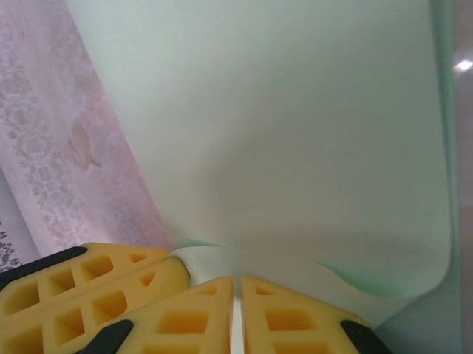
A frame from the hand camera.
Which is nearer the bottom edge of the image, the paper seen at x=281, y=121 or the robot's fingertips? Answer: The robot's fingertips are nearer the bottom of the image than the paper seen at x=281, y=121.
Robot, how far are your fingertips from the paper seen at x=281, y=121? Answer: 5.9 centimetres away.
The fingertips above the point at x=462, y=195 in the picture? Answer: No.
